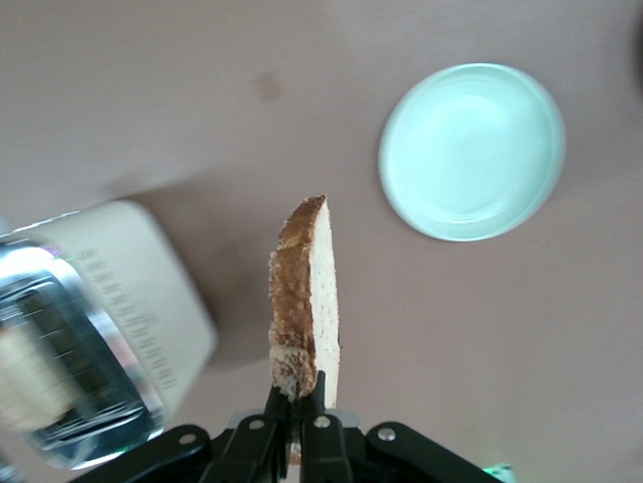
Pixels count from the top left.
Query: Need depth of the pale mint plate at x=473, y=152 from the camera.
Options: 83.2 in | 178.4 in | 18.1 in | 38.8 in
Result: 18.1 in
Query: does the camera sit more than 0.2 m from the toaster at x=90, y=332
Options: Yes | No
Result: Yes
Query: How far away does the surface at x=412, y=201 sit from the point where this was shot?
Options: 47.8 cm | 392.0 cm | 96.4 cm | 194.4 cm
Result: 47.8 cm
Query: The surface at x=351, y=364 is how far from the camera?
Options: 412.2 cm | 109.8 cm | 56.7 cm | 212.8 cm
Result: 56.7 cm
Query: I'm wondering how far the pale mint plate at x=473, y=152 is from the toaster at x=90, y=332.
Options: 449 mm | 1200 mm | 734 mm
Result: 449 mm
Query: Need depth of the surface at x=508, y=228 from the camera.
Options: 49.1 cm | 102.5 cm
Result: 49.1 cm
